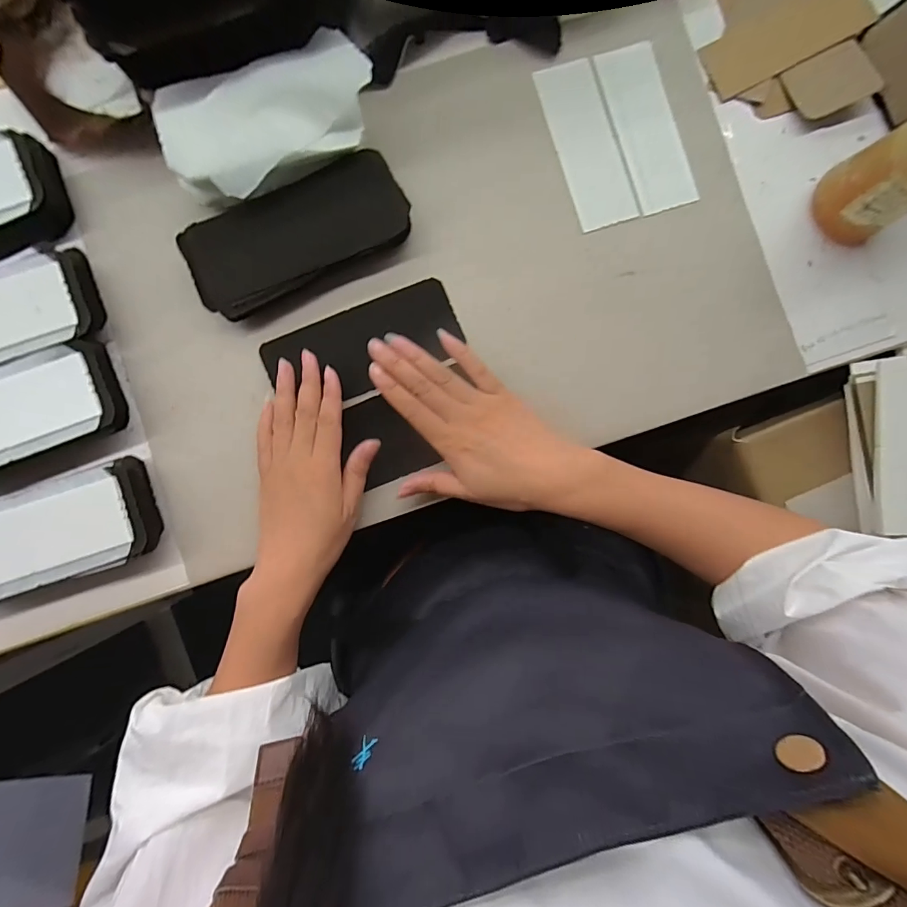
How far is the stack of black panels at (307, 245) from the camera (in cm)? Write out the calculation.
Edges: (194, 283), (399, 185)
True size ≈ 19.1 cm
Size in the image = √((399 − 194)² + (283 − 185)²) = 227 px
Focal length ≈ 440 px
Distance from the camera = focal length × true size / size in the image = 440 × 19.1 / 227 = 37.0 cm
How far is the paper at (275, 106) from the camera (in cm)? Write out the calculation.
Edges: (162, 153), (372, 74)
True size ≈ 17.9 cm
Size in the image = √((372 − 162)² + (153 − 74)²) = 224 px
Distance from the camera = focal length × true size / size in the image = 440 × 17.9 / 224 = 35.2 cm
